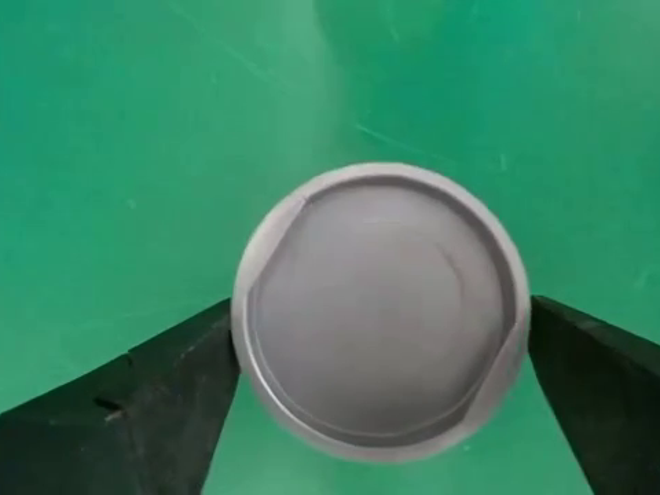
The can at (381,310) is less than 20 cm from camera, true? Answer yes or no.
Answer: yes
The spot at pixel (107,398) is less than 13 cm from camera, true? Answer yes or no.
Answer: yes
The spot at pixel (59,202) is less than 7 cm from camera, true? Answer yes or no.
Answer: no
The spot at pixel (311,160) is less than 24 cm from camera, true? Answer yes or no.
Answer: yes
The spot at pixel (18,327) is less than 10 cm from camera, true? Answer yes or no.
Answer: no
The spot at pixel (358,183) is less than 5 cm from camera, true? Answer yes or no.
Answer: no
